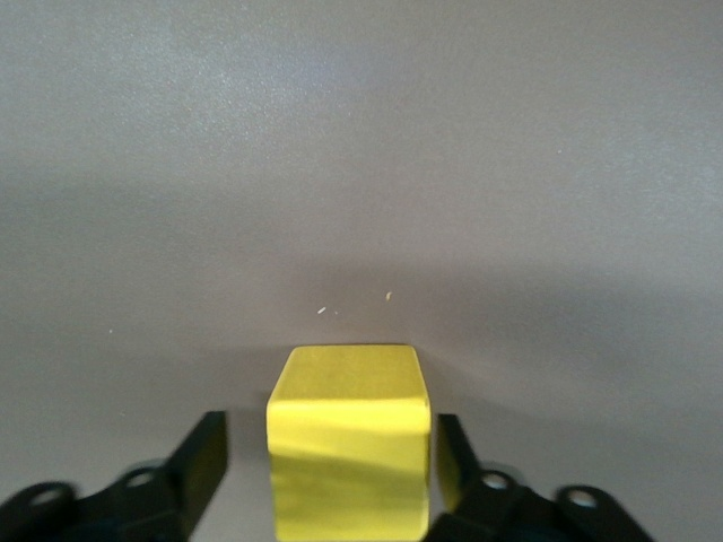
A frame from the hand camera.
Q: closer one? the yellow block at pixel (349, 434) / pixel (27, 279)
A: The yellow block at pixel (349, 434).
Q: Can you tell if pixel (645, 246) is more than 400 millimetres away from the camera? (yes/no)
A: No.
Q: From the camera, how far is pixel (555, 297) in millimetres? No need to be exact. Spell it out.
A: One hundred sixty-eight millimetres.
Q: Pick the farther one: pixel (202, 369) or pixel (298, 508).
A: Pixel (202, 369).
